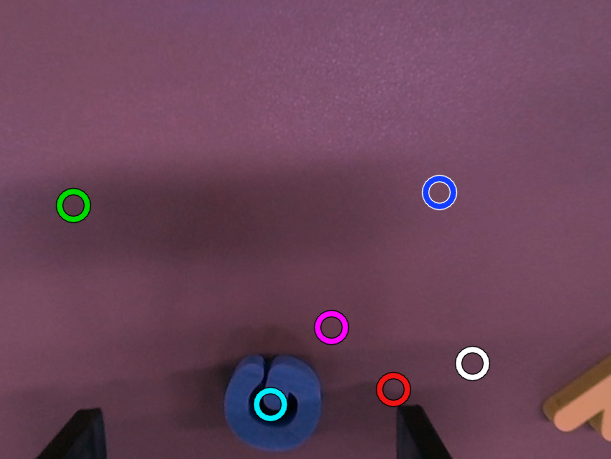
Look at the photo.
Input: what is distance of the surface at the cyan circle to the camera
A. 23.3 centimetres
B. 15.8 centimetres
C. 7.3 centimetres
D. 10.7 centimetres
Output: B
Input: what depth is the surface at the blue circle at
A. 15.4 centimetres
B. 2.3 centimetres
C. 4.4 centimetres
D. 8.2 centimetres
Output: A
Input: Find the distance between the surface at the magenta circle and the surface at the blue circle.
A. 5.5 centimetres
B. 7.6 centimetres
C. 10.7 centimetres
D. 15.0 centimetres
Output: A
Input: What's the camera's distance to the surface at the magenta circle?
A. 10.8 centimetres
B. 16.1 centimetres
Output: B
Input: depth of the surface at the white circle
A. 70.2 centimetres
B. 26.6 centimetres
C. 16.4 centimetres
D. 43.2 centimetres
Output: C
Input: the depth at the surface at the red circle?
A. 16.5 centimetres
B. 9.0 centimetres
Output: A
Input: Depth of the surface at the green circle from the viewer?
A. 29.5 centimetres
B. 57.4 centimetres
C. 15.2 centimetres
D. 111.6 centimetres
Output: C
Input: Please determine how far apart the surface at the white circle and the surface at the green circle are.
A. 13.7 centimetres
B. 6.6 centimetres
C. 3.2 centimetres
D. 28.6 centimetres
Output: A
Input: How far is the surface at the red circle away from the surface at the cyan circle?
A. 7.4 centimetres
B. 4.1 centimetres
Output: B
